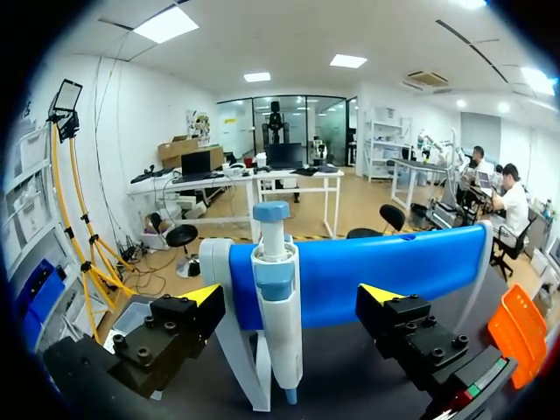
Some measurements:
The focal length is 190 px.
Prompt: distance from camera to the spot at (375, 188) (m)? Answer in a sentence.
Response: The range from the camera to the spot at (375, 188) is 3.60 meters.

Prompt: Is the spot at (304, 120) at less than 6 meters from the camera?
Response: yes

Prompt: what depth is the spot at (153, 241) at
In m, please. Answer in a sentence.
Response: The spot at (153, 241) sits 1.74 meters from the camera.

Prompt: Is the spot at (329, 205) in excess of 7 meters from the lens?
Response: no

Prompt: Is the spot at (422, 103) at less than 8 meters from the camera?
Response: yes

